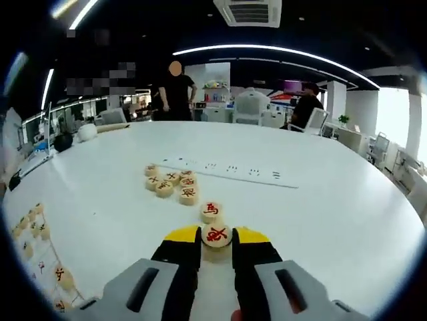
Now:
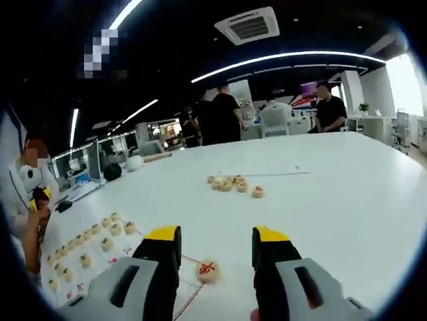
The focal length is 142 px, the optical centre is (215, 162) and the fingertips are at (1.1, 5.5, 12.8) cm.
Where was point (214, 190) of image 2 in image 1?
[147, 190]
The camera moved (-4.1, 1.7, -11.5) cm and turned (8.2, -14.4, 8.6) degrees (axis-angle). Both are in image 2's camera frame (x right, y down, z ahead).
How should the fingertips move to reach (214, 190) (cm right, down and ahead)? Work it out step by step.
Match in image 1: (147, 190)
Lens distortion: small
With the camera's turn undone = (147, 190) rotated by (-8.2, 14.4, -8.6) degrees = (191, 216)
Parallax in y = 216 - 190 = 26 px
Pixels from centre = 216 - 162 = 54 px
Depth = (focal length * move down - pixels from centre * move ahead) / parallax = (142 * 1.7 - 54 * (-11.5)) / 26 = (241.4 - (-621)) / 26 = 862.4 / 26 = 33.2 cm
Right of the camera = (x - centre x) * depth / focal length = (214 - 215) * 33.2 / 142 = -0.2 cm
Down from the camera = (y - centre y) * depth / focal length = (190 - 162) * 33.2 / 142 = 6.5 cm
Offset = (right, down, depth) - fingertips = (-0.2, 6.5, 33.2) - (1.1, 5.5, 12.8) = (-1.3, 1.0, 20.4) cm
Between the fingers? no
